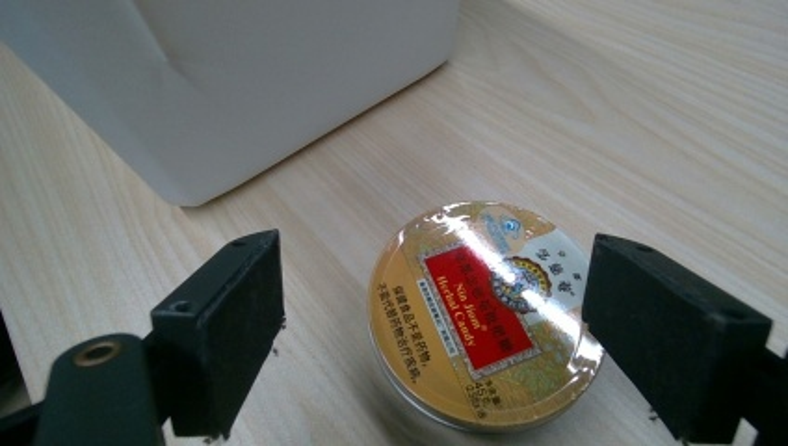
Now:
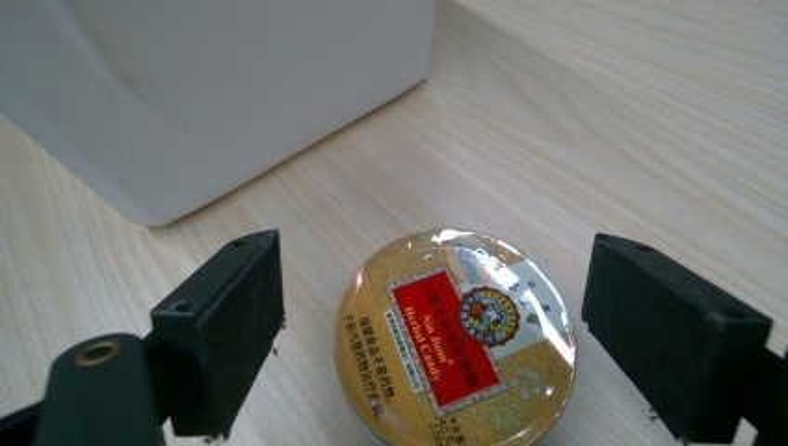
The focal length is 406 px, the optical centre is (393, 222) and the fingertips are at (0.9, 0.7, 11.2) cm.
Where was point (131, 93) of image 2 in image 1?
[178, 74]
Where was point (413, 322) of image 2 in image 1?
[446, 290]
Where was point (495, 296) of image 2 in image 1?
[526, 265]
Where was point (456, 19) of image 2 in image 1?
[476, 1]
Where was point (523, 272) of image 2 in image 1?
[553, 242]
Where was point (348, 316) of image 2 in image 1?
[381, 286]
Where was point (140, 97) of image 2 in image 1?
[186, 78]
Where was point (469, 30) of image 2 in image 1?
[489, 12]
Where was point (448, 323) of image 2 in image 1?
[481, 291]
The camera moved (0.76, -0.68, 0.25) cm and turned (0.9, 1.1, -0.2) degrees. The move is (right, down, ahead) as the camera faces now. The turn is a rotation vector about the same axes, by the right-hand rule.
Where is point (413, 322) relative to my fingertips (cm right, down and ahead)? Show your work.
Match in image 1: (446, 290)
Lens distortion: small
Without the rotation = (446, 290) rotated by (-0.9, -1.1, 0.2) degrees = (438, 297)
Shift in x = 438 - 413 = 25 px
Pixels from centre = 438 - 393 = 45 px
Depth = (focal length · move right - pixels from centre · move ahead) / shift = (406 · 0.76 - 45 · 0.25) / 25 = (308.56 - 11.25) / 25 = 297.31 / 25 = 11.9 cm
Right of the camera = (x - centre x) · depth / focal length = (413 - 393) · 11.9 / 406 = 0.6 cm
Down from the camera = (y - centre y) · depth / focal length = (322 - 222) · 11.9 / 406 = 2.9 cm
From the fingertips = (right, down, depth) - fingertips = (0.6, 2.9, 11.9) - (0.9, 0.7, 11.2) = (-0.3, 2.2, 0.7) cm
Would the fingertips close on that exact spot? no
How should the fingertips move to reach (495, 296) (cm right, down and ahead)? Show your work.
Match in image 1: (526, 265)
Lens distortion: small
Without the rotation = (526, 265) rotated by (-0.9, -1.1, 0.2) degrees = (517, 272)
Shift in y = 272 - 296 = -24 px
Pixels from centre = 272 - 222 = 50 px
Depth = (focal length · move down - pixels from centre · move ahead) / shift = (406 · (-0.68) - 50 · 0.25) / (-24) = (-276.08 - 12.5) / (-24) = -288.58 / (-24) = 12.0 cm
Right of the camera = (x - centre x) · depth / focal length = (495 - 393) · 12.0 / 406 = 3.0 cm
Down from the camera = (y - centre y) · depth / focal length = (296 - 222) · 12.0 / 406 = 2.2 cm
From the fingertips = (right, down, depth) - fingertips = (3.0, 2.2, 12.0) - (0.9, 0.7, 11.2) = (2.1, 1.5, 0.8) cm
Would the fingertips close on that exact spot? maybe
